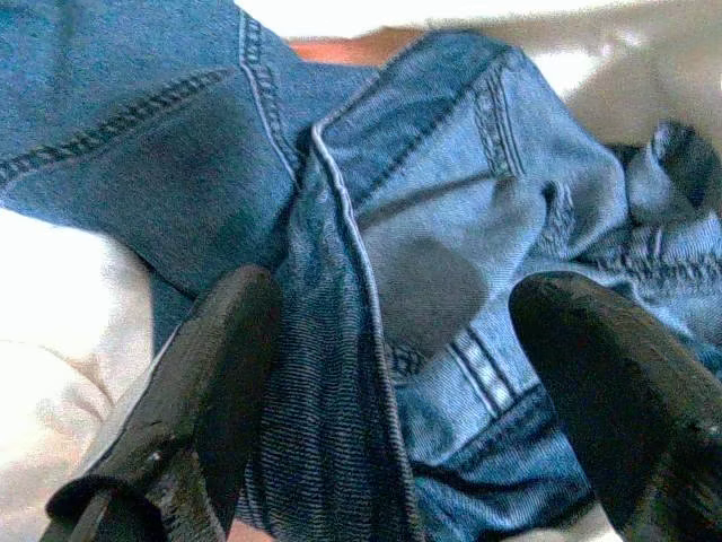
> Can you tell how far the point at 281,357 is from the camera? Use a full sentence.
The camera is separated from the point at 281,357 by 0.103 meters.
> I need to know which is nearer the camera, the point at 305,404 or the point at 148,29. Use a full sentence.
Of the point at 305,404 and the point at 148,29, nearest the camera position is the point at 305,404.
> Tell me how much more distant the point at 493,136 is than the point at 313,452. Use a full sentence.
The depth offset of the point at 493,136 relative to the point at 313,452 is 0.079 meters.
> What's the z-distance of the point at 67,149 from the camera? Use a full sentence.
The camera sees the point at 67,149 at a depth of 0.133 meters.
